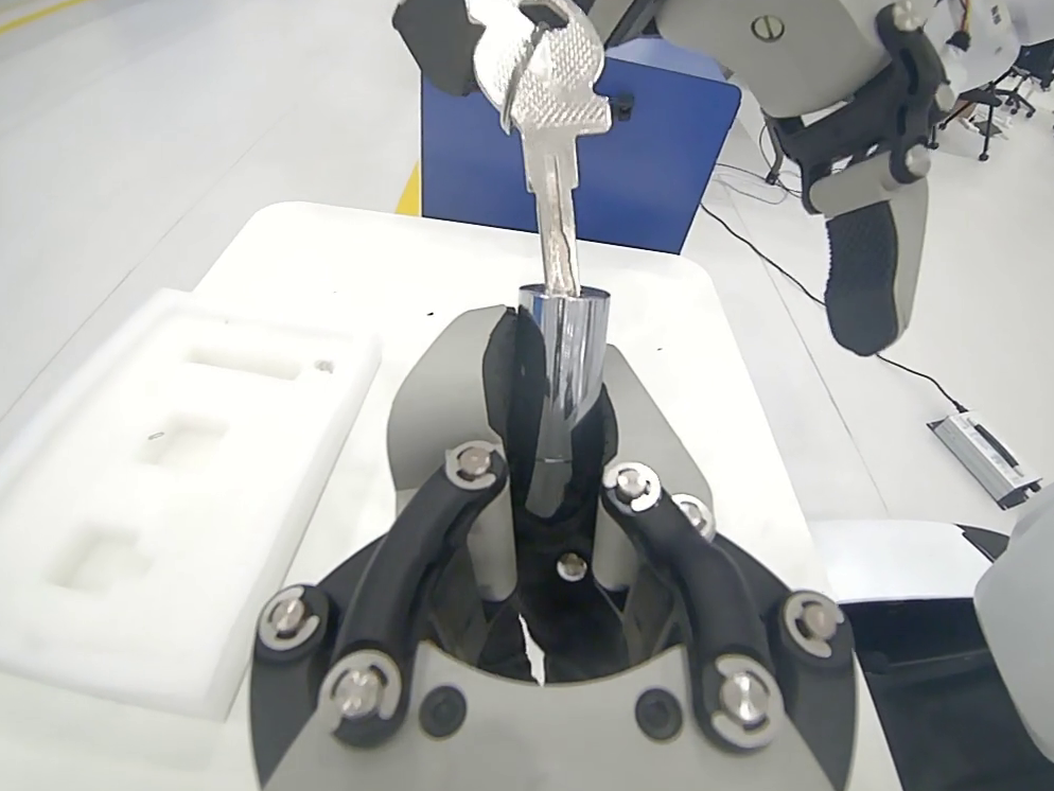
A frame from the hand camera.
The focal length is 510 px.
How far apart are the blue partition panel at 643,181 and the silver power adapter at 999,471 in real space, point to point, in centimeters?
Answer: roughly 132 cm
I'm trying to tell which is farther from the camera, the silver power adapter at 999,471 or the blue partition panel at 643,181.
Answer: the silver power adapter
